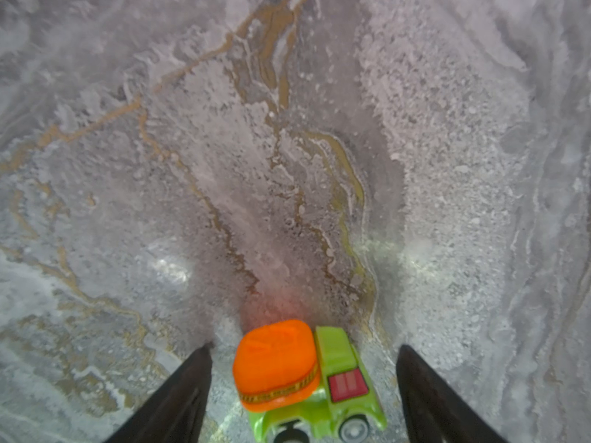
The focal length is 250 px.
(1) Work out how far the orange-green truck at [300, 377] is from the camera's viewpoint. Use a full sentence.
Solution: In camera coordinates, the orange-green truck at [300, 377] has a depth of 8.2 centimeters.
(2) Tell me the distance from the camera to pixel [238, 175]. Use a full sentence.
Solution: The camera depth at pixel [238, 175] is 8.9 centimeters.
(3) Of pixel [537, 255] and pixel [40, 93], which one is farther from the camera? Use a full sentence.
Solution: Of the two, pixel [40, 93] and pixel [537, 255], the farther is pixel [537, 255].
